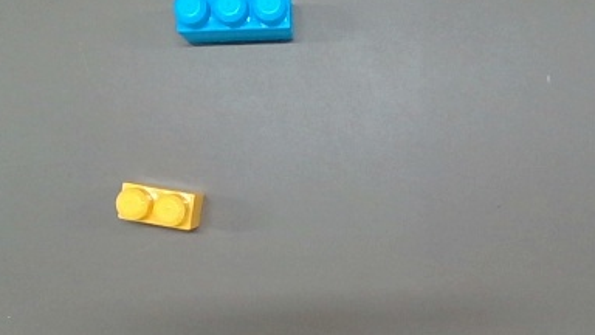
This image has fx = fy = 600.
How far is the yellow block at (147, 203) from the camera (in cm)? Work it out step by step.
Physical size ~ 7.0 cm
Edges: (116, 198), (200, 213)
Apparent size = sqrt((200 - 116)**2 + (213 - 198)**2) = 85 px
Depth = focal length * physical size / apparent size = 600 * 7.0 / 85 = 49.4 cm
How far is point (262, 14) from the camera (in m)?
0.479
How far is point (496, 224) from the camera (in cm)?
54.1
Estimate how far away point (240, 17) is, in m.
0.483
